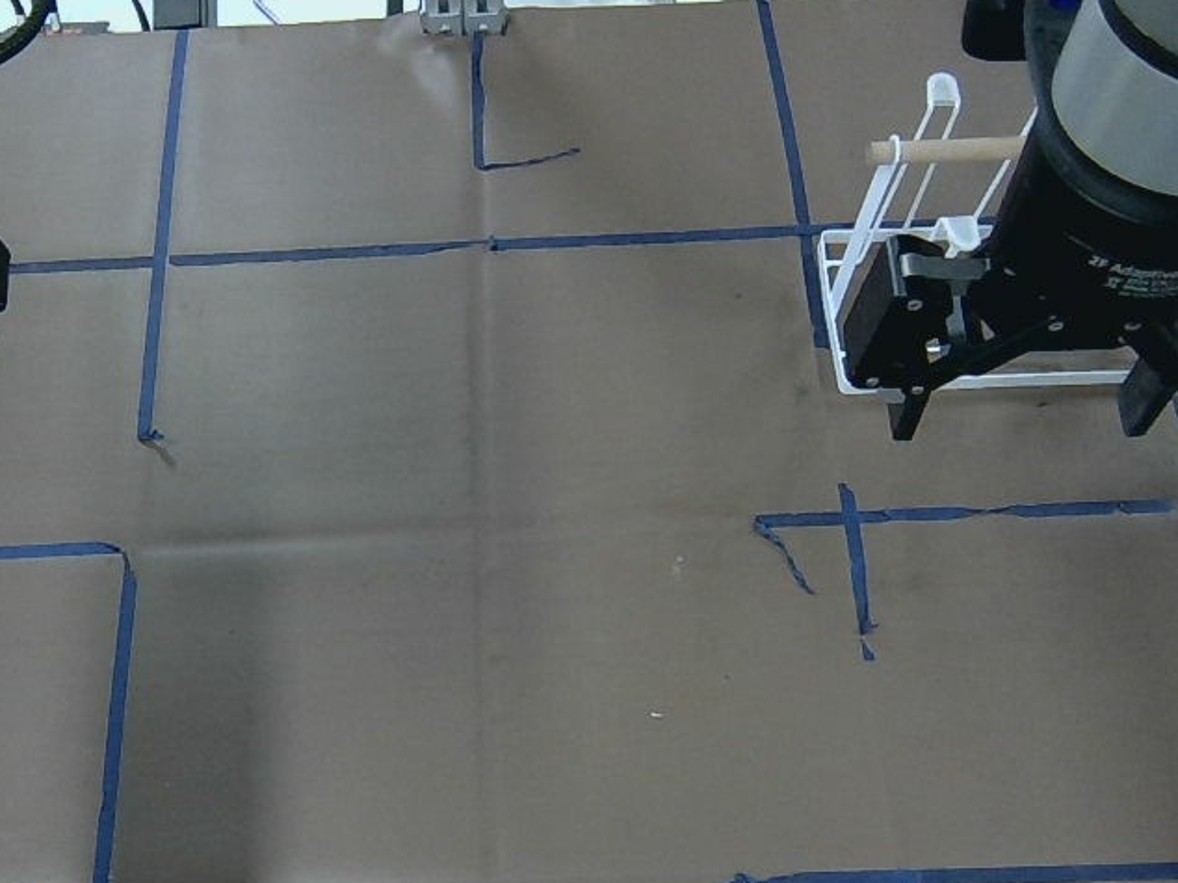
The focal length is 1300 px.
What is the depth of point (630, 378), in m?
0.930
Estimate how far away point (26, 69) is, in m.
1.089
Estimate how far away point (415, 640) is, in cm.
85.8
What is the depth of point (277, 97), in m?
1.053
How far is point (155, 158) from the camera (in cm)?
103.5
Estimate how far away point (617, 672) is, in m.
0.842
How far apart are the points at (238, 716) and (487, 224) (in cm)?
42.1
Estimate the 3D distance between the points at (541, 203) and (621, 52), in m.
0.161
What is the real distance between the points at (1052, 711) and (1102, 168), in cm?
52.3
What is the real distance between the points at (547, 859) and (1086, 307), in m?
0.485
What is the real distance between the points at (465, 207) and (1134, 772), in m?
0.607
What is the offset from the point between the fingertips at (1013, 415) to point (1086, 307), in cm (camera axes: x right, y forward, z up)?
-2.9, -12.1, 2.2
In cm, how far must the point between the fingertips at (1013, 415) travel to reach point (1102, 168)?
18.0
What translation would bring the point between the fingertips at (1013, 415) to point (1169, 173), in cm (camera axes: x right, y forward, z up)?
-3.3, -17.8, 4.8
